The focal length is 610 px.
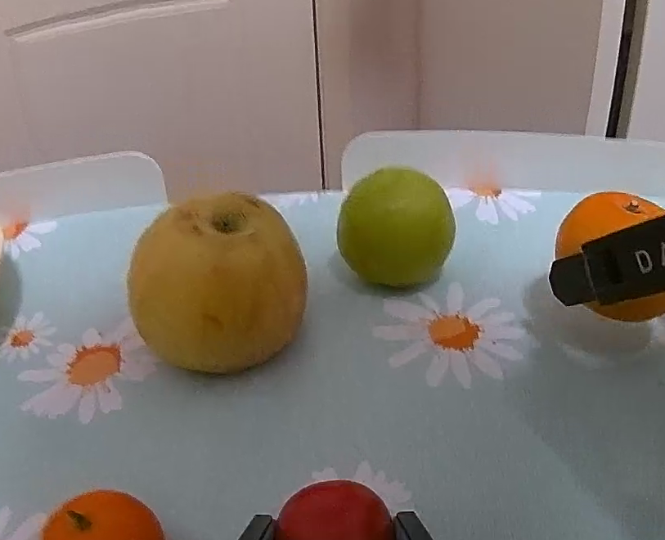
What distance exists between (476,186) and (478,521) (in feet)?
0.727

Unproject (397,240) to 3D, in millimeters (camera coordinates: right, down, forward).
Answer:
(27, -13, 258)

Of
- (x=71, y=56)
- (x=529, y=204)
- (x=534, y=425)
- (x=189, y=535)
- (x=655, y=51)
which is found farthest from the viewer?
(x=71, y=56)

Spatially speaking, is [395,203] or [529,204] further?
[529,204]

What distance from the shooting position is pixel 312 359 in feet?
0.794

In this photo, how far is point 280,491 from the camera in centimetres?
18.9

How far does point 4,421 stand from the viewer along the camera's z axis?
219 mm

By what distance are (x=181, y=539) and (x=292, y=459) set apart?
0.047 m

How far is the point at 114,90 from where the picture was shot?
116.1 cm

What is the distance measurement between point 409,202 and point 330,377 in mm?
82

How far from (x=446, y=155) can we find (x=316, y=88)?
35.49 inches

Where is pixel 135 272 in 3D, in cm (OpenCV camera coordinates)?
(-7.3, -0.1, 22.0)

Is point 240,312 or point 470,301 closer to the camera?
point 240,312

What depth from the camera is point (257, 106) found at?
120.5cm

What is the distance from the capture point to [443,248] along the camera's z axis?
0.877 feet

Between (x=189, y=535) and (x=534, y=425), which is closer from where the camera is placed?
(x=189, y=535)

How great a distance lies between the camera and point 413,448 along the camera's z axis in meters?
0.202

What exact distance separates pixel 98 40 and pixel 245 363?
109.7 centimetres

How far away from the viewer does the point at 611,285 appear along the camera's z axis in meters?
0.149

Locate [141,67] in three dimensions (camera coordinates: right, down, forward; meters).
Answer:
(-0.375, -0.419, 1.142)

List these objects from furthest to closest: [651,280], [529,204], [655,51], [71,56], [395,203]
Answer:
1. [71,56]
2. [655,51]
3. [529,204]
4. [395,203]
5. [651,280]

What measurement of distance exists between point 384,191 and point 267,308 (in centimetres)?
7.9

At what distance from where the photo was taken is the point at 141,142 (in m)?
1.231
